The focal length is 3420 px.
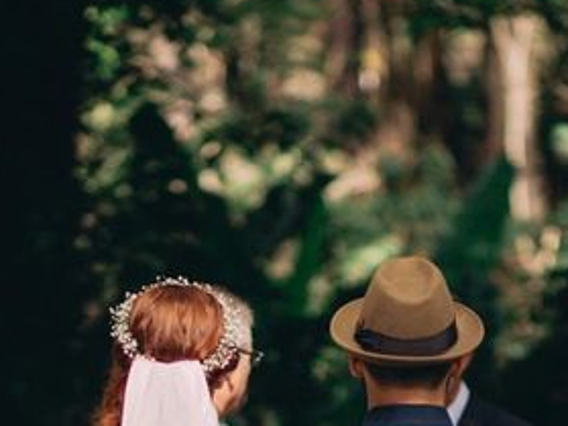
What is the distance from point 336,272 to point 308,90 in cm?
823

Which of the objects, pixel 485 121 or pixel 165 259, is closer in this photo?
pixel 165 259

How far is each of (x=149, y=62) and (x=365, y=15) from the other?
44.8ft

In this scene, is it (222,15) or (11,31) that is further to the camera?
(222,15)

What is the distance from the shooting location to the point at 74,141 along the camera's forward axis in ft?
52.1

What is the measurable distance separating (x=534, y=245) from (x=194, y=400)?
52.8ft

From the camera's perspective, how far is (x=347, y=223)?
25.2 m

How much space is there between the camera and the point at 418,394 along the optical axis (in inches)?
307

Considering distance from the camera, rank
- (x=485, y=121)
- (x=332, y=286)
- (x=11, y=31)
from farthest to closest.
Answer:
(x=485, y=121) → (x=332, y=286) → (x=11, y=31)

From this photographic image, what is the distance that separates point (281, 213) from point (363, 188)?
12048 millimetres

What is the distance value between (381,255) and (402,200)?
3.51 metres

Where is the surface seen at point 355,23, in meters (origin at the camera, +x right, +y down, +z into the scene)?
(0.64, -1.70, 30.80)

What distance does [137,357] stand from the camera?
785cm

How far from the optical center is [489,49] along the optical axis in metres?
29.5

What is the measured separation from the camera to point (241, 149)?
18.5 meters

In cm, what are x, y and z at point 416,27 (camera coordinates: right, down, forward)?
(70, -97, 1801)

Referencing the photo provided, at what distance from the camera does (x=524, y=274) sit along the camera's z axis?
2270 cm

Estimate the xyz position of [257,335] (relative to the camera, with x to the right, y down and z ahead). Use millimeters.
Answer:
(-130, 602, 16840)

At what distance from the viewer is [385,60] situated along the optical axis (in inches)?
1207

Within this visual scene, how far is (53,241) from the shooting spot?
51.6 ft

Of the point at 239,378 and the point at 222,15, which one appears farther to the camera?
the point at 222,15

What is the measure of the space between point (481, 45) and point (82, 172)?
15536mm

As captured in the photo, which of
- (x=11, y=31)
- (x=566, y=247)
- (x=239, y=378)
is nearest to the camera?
(x=239, y=378)
